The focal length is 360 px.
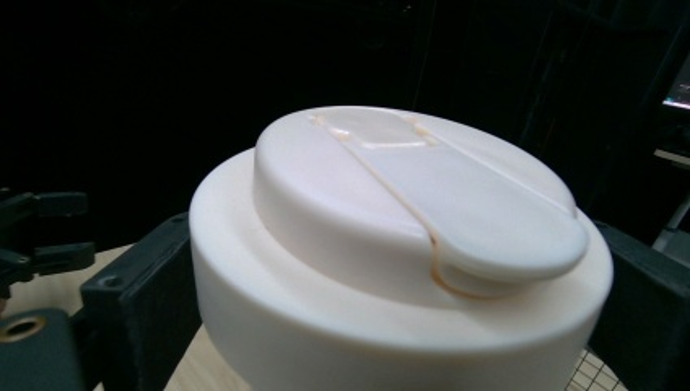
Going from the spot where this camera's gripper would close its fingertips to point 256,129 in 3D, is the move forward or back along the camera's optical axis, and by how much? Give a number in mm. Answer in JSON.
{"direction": "forward", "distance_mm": 1124}

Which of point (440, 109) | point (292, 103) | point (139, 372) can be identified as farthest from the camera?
point (440, 109)

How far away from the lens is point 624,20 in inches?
52.00

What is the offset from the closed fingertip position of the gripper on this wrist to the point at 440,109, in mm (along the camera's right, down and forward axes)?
(405, -375, 1416)

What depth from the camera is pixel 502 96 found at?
1.449m

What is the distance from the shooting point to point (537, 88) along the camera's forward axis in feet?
5.391

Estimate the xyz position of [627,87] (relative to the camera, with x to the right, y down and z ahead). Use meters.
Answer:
(1.018, -0.389, 1.264)

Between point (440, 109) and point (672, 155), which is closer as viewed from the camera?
point (672, 155)

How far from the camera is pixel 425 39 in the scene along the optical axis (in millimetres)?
1436

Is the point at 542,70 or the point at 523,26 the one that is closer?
the point at 523,26

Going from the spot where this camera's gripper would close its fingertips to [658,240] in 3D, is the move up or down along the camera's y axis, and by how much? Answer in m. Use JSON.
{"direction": "down", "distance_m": 0.189}

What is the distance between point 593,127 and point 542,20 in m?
0.472

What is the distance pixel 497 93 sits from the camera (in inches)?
57.35

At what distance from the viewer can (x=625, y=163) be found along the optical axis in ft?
4.431

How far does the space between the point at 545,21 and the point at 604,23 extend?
30.0 cm

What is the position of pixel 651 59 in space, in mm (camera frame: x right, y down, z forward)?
(1047, -463, 1198)

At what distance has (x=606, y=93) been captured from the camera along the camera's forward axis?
1.344 metres

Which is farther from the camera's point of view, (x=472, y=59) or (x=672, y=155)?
(x=472, y=59)

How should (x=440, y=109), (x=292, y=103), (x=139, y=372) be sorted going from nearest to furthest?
(x=139, y=372) → (x=292, y=103) → (x=440, y=109)

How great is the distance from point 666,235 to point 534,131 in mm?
699

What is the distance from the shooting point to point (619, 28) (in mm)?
1332

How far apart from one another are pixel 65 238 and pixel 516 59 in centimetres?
163.3

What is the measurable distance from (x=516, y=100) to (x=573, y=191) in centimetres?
47.2

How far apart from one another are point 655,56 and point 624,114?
0.200m

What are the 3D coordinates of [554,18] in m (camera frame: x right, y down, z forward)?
(0.791, -0.666, 1.323)

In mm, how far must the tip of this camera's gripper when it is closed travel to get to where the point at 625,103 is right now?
1564

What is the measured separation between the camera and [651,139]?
1.244 metres
